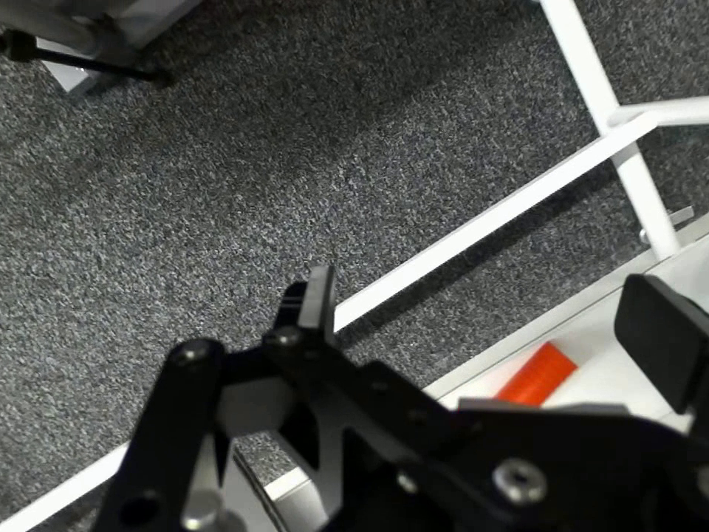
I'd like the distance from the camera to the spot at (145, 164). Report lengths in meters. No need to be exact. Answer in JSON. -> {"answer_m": 0.85}
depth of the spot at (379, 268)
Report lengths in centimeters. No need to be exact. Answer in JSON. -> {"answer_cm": 92}
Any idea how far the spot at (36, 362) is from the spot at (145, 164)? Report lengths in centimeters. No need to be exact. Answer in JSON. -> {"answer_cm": 42}
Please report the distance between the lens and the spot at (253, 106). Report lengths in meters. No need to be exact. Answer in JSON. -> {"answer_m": 0.84}
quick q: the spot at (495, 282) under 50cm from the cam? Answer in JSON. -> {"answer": false}
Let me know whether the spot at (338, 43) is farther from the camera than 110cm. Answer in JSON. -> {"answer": false}
